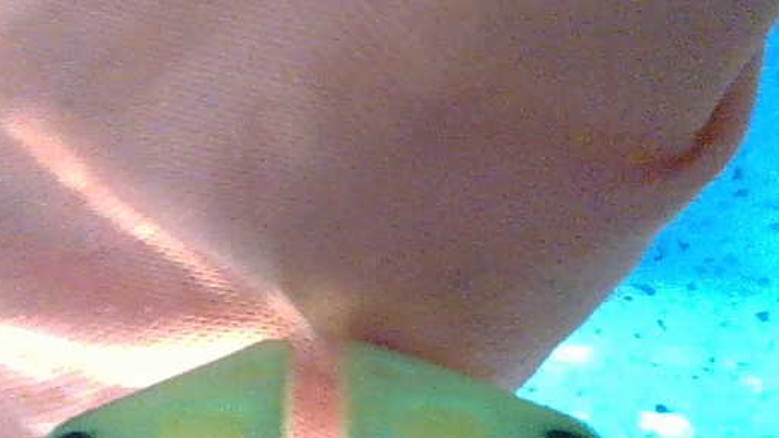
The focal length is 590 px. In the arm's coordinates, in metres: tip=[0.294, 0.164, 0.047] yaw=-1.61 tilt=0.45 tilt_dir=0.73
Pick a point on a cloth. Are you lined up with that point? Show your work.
Cloth: pixel (319, 364)
Where the gripper would land: (325, 353)
Error right in the image: about -0.001 m
Error up in the image: about -0.002 m
Image right, in the arm's axes = (cos(yaw), sin(yaw)) = (cos(-1.61), sin(-1.61)) = (-0.039, -0.999)
Image up, in the arm's axes = (-sin(yaw), cos(yaw)) = (0.999, -0.039)
Move = error right * image right + error up * image up = -0.001 * (-0.039, -0.999) + (-0.002) * (0.999, -0.039) = (-0.002, 0.001) m
Goal = tip + move = (0.294, 0.164) + (-0.002, 0.001) = (0.292, 0.165) m
Distance to move = sqrt((-0.002)^2 + 0.001^2) = 0.002 m
Lined up (within 0.02 m)? 0.002 < 0.02, so yes
